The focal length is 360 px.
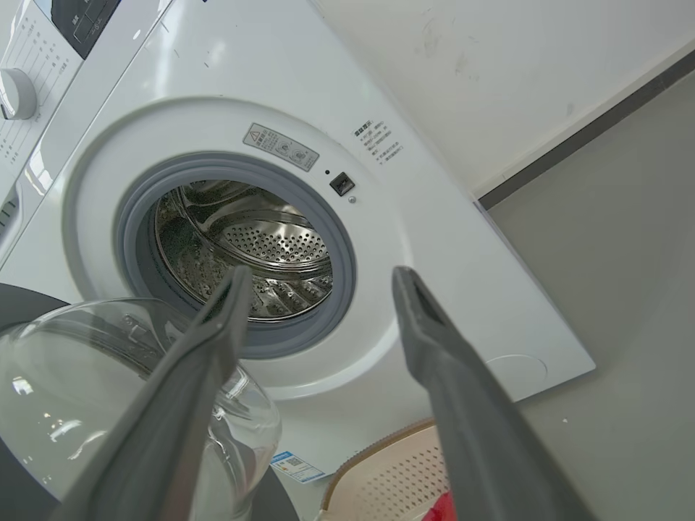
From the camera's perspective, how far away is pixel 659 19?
804mm

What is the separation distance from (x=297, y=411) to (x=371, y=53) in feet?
2.618

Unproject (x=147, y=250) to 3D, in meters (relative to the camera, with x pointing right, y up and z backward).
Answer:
(-0.305, 0.016, -0.517)

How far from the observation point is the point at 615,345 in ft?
1.932

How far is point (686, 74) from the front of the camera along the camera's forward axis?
85.8 cm

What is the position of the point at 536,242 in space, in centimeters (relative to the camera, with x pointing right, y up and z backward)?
(42.4, 4.1, -85.0)

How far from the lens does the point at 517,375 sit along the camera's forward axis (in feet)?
1.841

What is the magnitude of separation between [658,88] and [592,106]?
0.480ft

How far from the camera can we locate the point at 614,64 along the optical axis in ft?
2.801

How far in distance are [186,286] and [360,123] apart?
409 millimetres

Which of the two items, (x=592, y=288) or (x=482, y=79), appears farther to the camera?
(x=482, y=79)

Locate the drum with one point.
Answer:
[245, 253]

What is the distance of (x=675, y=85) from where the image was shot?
867 mm

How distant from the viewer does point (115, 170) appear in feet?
1.344

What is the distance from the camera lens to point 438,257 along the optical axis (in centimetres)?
44.7

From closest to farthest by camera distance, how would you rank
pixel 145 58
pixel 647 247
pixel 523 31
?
pixel 145 58 → pixel 647 247 → pixel 523 31

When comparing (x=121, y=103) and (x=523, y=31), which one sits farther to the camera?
(x=523, y=31)

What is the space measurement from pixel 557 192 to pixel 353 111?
74.9cm
